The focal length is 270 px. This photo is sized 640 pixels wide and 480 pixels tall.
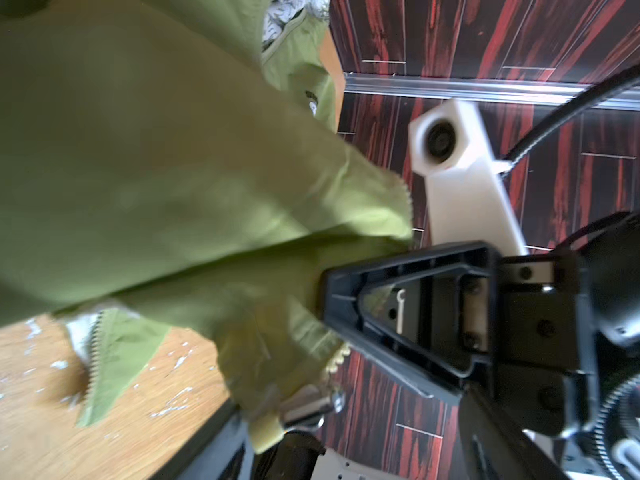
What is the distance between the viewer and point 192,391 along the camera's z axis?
0.348 meters

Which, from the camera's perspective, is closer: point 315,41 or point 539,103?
point 315,41

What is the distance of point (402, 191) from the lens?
0.106m

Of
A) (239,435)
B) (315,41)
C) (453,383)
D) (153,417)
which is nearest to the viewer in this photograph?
(239,435)

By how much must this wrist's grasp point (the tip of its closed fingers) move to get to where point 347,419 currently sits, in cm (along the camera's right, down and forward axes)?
(6.1, 37.3, 57.8)

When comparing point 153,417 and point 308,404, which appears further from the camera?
point 153,417

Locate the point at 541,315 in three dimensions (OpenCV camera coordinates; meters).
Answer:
(0.089, 0.028, 0.096)

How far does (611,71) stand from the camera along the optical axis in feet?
1.645

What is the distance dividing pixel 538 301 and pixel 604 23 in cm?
65.5

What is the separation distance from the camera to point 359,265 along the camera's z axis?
0.295 ft

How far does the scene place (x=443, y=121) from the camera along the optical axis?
0.134 m

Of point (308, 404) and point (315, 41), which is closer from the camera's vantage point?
point (308, 404)

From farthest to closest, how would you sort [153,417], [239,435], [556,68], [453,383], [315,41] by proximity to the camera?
[556,68]
[315,41]
[153,417]
[453,383]
[239,435]

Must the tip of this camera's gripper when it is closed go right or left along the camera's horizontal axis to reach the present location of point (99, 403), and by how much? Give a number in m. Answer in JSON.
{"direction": "left", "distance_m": 0.181}

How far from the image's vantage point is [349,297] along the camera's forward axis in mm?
87

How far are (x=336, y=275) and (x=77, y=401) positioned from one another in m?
0.263

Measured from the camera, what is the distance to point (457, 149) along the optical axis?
12.8 cm

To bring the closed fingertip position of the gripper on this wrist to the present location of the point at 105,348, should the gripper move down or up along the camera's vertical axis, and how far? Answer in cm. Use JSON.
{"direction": "down", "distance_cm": 2.8}

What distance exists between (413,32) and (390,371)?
26.54 inches

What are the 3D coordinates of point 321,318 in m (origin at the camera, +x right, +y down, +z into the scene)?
(0.001, 0.023, 0.083)

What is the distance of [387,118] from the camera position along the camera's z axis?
0.724m

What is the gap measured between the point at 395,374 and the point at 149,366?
27.7cm

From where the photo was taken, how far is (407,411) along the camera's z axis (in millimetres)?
628

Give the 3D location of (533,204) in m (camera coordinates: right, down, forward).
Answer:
(0.515, -0.080, 0.584)

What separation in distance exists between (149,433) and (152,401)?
31 mm

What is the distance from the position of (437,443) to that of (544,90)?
834 mm

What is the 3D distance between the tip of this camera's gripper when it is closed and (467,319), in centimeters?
5.6
